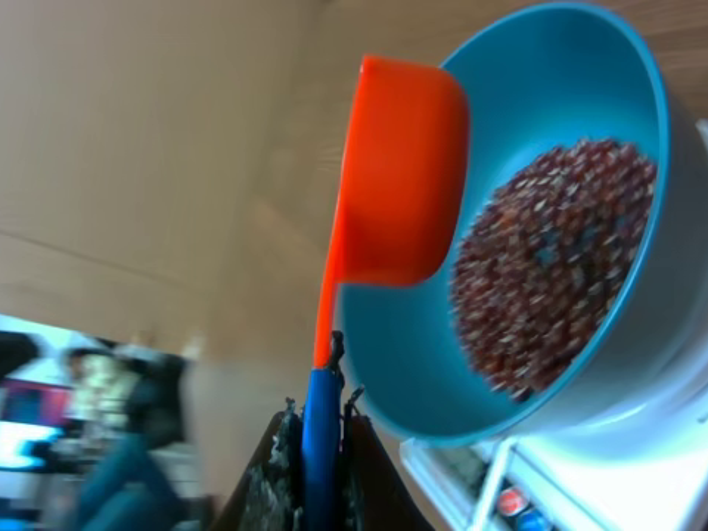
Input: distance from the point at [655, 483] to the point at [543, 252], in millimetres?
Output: approx 96 millimetres
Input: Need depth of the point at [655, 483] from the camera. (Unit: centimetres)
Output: The camera is 17.4 centimetres from the point at [655, 483].
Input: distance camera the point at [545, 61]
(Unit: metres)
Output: 0.198 metres, roughly.
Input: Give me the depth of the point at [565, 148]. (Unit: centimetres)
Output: 22.4 centimetres or so.
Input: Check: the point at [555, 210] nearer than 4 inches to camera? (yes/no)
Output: no
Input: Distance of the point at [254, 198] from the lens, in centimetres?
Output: That's 88.3 centimetres.
